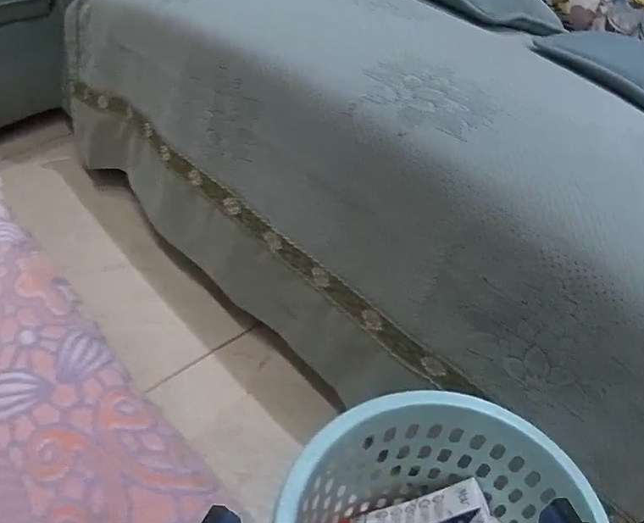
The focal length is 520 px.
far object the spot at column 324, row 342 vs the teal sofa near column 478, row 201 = the spot at column 324, row 342
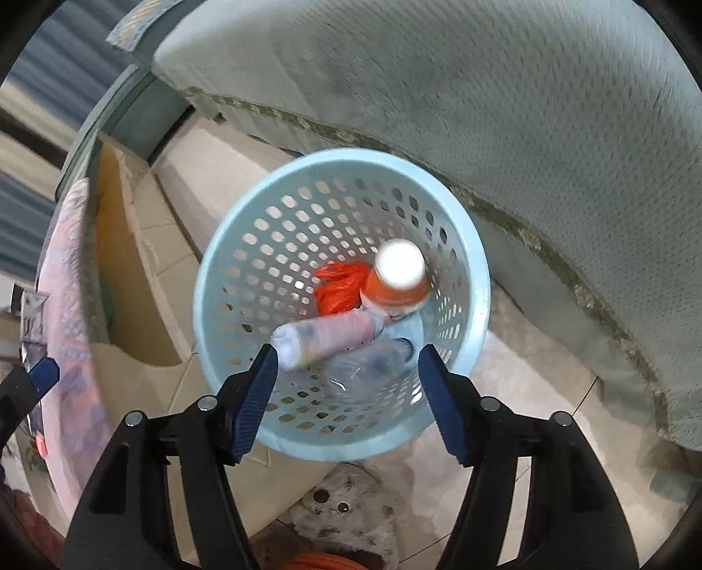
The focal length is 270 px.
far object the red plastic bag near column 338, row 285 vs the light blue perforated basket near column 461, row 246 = the red plastic bag
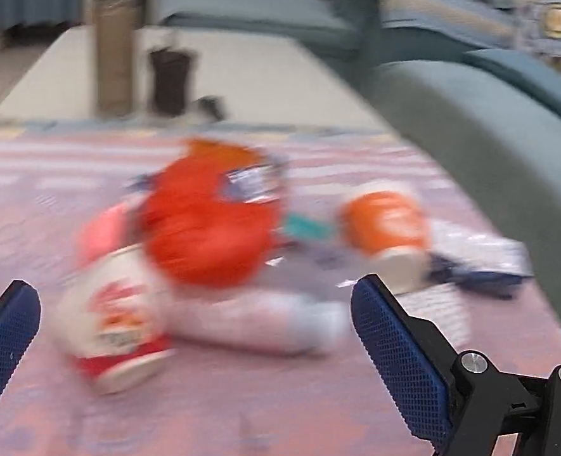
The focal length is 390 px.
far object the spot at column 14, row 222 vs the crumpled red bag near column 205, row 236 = the spot at column 14, row 222
